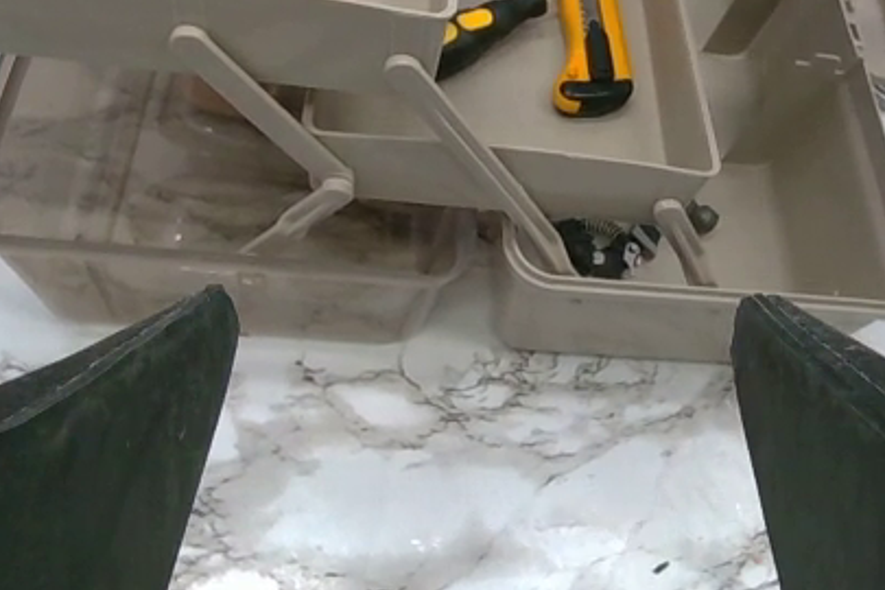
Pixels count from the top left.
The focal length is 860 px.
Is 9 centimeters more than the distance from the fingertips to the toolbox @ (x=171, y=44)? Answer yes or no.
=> No.
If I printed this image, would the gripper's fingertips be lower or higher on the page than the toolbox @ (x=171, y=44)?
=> Lower.
